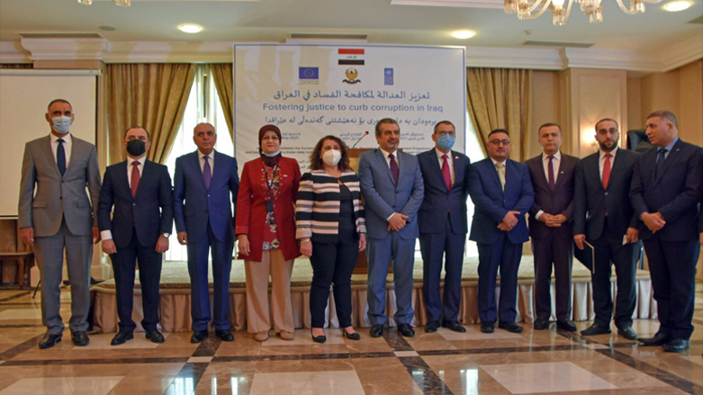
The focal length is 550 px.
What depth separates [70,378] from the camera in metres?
3.06

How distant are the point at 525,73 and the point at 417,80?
1.77 metres

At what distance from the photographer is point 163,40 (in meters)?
7.05

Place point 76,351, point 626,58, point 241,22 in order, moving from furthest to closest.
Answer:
1. point 626,58
2. point 241,22
3. point 76,351

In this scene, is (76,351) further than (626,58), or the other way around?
(626,58)

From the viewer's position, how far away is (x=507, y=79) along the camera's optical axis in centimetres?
769

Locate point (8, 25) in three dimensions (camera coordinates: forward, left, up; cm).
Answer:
(638, 394, 198)

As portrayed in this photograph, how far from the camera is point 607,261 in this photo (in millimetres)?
3920

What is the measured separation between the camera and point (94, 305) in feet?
13.7

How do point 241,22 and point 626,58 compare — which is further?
point 626,58

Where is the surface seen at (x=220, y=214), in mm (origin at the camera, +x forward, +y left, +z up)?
(3863, 909, -119)

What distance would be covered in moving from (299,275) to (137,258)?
1.30 meters

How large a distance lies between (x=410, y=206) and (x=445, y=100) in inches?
135

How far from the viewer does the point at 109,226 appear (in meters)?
3.77

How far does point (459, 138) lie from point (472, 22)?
1367 millimetres

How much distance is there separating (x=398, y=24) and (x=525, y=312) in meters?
3.71

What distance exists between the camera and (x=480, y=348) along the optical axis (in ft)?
11.9

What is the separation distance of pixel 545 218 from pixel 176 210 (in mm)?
2642

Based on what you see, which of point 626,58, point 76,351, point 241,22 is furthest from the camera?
point 626,58

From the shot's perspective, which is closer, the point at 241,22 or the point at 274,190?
the point at 274,190

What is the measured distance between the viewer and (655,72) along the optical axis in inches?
307

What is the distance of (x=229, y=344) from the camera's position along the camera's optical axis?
380 centimetres

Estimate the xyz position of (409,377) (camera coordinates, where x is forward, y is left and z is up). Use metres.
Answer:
(3.00, -0.31, -0.97)
